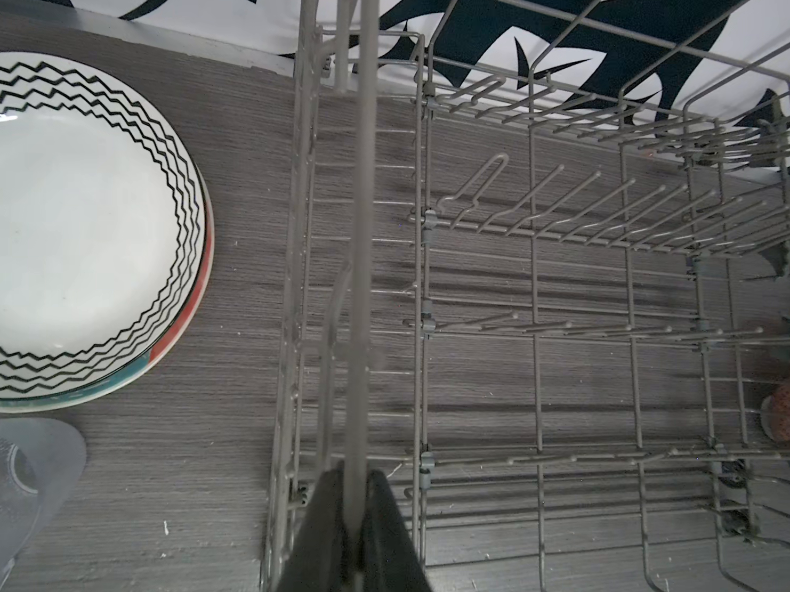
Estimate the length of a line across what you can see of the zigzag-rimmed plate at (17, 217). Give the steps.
Physical size: about 20.4 cm
Edge pixels: (17, 52), (17, 402)
Size in the image = 402 - 52 = 350 px
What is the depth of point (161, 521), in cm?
26.9
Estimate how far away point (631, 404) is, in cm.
37.2
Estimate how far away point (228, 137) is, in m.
0.317
